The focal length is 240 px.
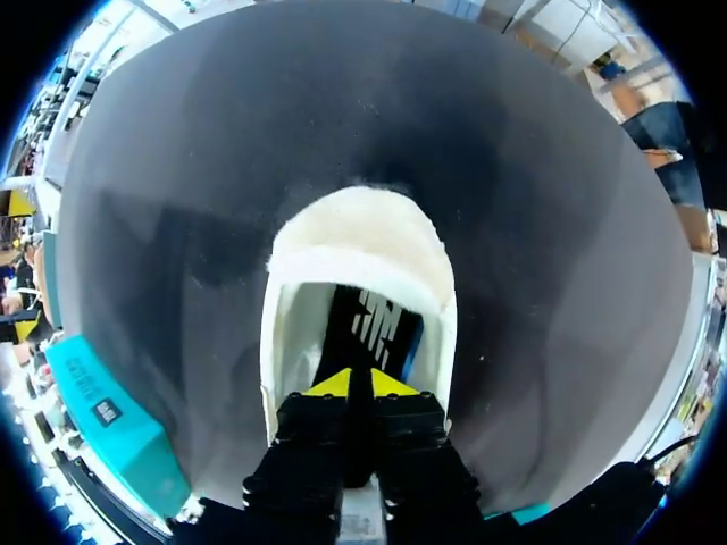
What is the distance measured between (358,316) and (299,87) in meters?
0.19

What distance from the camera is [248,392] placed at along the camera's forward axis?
0.20m

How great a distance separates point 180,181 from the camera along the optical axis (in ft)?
0.56

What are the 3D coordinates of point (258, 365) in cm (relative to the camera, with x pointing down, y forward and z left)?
(7.8, 19.1, 9.2)

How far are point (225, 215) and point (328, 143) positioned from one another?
0.334 feet

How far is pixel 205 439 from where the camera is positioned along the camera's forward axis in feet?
0.73

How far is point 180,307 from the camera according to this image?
0.627 ft

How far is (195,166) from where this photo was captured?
0.551 ft

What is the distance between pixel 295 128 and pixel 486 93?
0.538ft

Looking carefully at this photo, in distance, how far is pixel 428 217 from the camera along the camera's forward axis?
161 mm

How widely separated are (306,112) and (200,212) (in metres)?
0.12

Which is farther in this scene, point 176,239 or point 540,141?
point 176,239

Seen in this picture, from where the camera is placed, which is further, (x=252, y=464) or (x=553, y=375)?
(x=252, y=464)

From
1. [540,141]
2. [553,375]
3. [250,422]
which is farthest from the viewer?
[250,422]

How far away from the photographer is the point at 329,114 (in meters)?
0.15

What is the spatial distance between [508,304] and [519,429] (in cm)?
16.0

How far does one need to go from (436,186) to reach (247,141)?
15.8 cm

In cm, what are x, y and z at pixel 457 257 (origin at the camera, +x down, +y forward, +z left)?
(-1.5, 16.4, -6.9)

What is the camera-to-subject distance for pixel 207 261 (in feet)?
0.59

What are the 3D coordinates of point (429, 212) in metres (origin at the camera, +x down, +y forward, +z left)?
(-0.046, 0.160, -0.048)

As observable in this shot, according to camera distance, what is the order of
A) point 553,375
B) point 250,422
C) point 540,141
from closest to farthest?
point 540,141
point 553,375
point 250,422

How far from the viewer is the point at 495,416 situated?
0.598 ft

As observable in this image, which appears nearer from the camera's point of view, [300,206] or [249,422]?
[300,206]
